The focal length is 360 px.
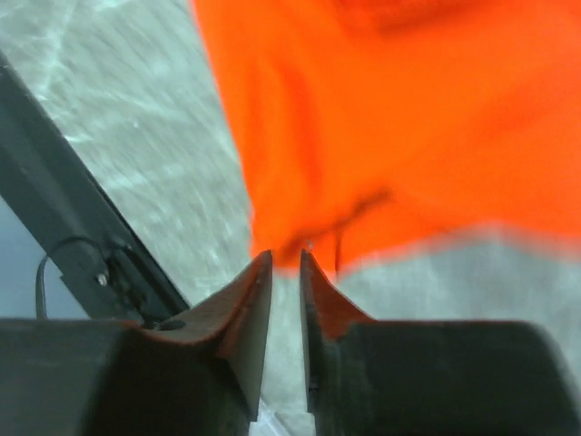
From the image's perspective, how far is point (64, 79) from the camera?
0.289 meters

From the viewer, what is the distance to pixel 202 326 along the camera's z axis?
0.244ft

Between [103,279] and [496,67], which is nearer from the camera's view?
[496,67]

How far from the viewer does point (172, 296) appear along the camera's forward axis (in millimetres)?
329

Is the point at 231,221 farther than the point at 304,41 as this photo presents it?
Yes

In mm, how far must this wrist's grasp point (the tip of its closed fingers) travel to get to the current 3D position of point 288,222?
109

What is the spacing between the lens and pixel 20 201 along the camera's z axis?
35.3 centimetres

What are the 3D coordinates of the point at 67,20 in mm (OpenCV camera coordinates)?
(-175, -149, 269)

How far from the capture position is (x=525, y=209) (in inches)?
8.10

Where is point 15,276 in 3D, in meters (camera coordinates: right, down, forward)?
(-0.322, 0.069, 0.403)

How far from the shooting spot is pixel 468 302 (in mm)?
237

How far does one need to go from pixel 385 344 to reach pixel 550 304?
244 mm

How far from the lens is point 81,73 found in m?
0.281

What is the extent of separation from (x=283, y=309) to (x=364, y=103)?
0.172 metres

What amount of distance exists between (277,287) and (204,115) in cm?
14.2

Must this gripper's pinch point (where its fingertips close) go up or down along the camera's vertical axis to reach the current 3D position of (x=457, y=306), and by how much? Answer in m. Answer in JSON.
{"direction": "down", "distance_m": 0.043}

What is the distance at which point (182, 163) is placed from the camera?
277 millimetres

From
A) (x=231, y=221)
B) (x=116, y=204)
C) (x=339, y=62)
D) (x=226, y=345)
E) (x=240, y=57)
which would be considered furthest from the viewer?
(x=116, y=204)

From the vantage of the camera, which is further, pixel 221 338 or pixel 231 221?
pixel 231 221

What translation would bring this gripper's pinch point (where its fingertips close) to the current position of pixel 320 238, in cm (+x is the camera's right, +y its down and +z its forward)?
(2.1, -0.3, 10.5)

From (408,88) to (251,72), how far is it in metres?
0.100

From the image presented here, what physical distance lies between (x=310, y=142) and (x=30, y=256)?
344mm

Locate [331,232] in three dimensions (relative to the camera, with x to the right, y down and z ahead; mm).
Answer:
(24, 11, 249)

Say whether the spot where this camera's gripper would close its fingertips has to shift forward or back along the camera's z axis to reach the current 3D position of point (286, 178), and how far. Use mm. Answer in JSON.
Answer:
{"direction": "forward", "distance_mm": 99}

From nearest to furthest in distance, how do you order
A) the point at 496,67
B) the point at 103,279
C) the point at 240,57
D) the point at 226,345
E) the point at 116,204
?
the point at 226,345 < the point at 496,67 < the point at 240,57 < the point at 116,204 < the point at 103,279

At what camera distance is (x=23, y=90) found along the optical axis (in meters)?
0.306

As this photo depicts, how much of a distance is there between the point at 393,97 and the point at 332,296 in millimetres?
149
